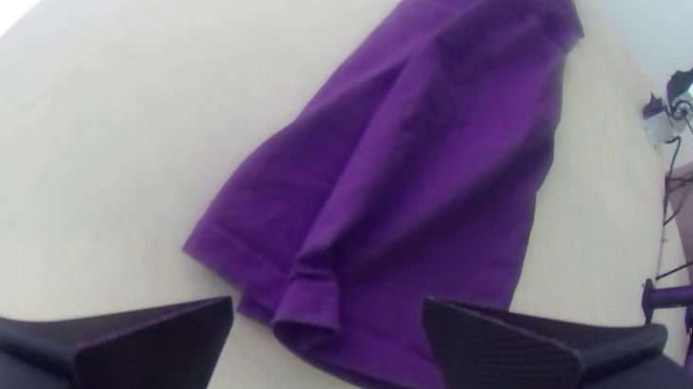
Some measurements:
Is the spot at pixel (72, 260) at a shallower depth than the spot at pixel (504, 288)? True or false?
True.

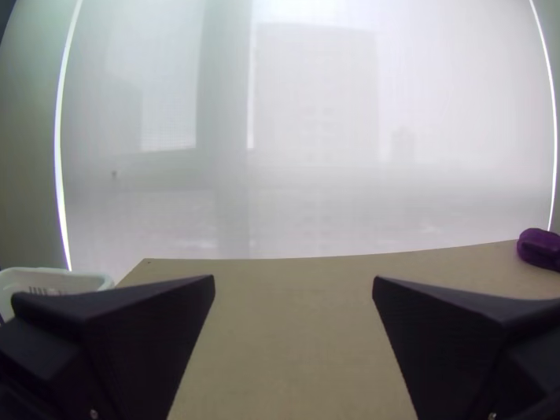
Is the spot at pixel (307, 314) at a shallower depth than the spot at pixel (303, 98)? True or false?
True.

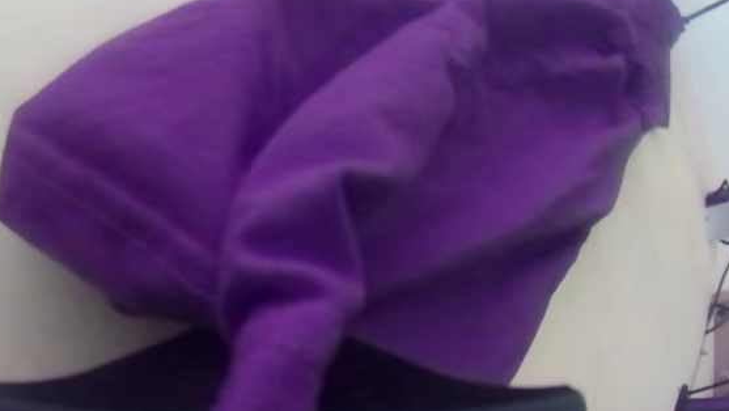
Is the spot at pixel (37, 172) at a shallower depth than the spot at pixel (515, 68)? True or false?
True.

